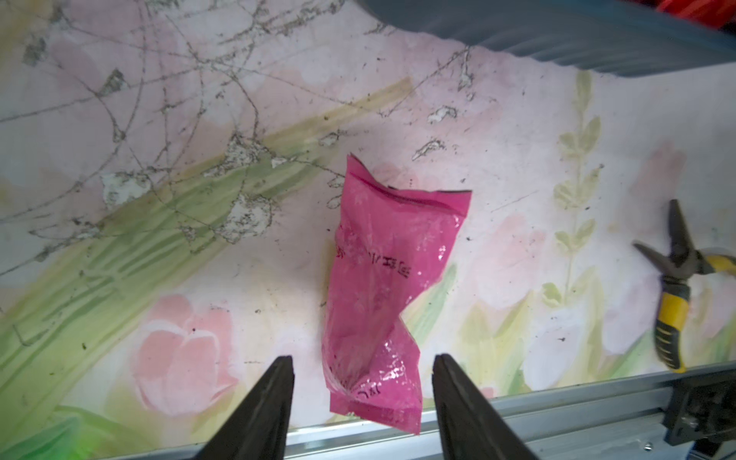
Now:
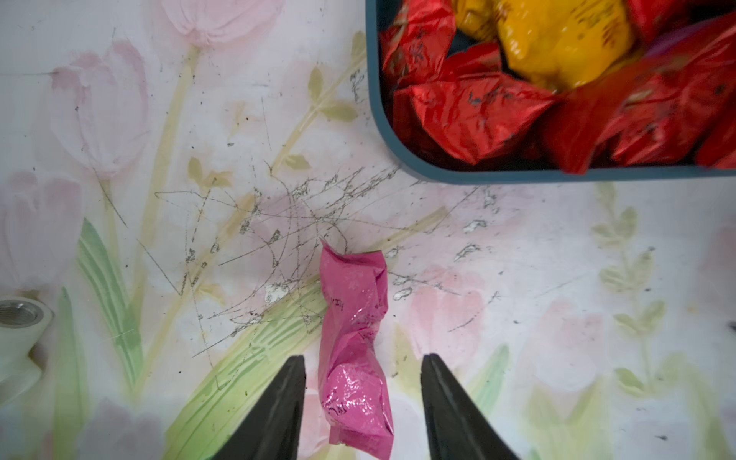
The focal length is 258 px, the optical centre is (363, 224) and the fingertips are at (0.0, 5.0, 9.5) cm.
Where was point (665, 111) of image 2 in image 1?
out of view
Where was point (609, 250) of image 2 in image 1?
[568, 163]
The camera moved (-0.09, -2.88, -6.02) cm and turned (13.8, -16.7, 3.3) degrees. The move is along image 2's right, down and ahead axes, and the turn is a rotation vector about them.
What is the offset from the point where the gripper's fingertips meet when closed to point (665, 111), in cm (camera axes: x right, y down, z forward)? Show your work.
In image 1: out of view, so can't triangulate
Depth by eye ~ 12.8 cm
Right of the camera ~ 15.1 cm
Down from the camera ~ -5.2 cm
From the fingertips = (right, down, depth) - fingertips = (15.1, -5.2, 12.8) - (0.0, 5.0, 9.5) = (15.1, -10.2, 3.3) cm
If I closed now, would that point be between the fingertips? no
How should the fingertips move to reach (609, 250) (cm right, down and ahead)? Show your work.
In image 1: (568, 163)
Lens distortion: small
Corrected for the turn = (568, 163) rotated by (-13.8, 16.7, -3.3) degrees = (715, 199)
Disparity in x = 715 - 609 = 106 px
Pixels from centre = 715 - 363 = 352 px
Depth = (focal length * move right - pixels from centre * move ahead) / disparity = (258 * (-0.09) - 352 * (-6.02)) / 106 = (-23.22 - (-2119.04)) / 106 = 2095.82 / 106 = 19.8 cm
Right of the camera ~ 19.0 cm
Down from the camera ~ 1.9 cm
From the fingertips = (right, down, depth) - fingertips = (19.0, 1.9, 19.8) - (0.0, 5.0, 9.5) = (19.0, -3.1, 10.3) cm
If I closed now, would that point be between the fingertips? no
